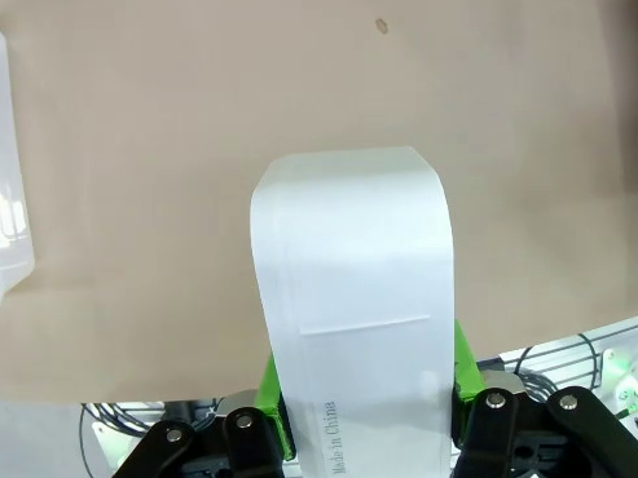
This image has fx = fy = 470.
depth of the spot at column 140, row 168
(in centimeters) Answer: 45.6
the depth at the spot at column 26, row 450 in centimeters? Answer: 154.8
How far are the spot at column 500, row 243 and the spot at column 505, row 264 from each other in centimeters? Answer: 2.3
